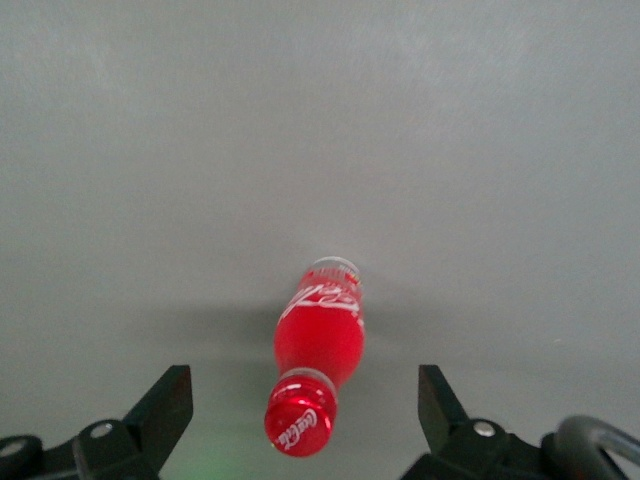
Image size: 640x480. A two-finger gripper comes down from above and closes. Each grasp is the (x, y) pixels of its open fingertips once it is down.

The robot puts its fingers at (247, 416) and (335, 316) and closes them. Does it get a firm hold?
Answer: Yes

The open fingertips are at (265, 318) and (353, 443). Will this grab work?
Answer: Yes

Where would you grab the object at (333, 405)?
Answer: [[252, 374], [359, 395]]

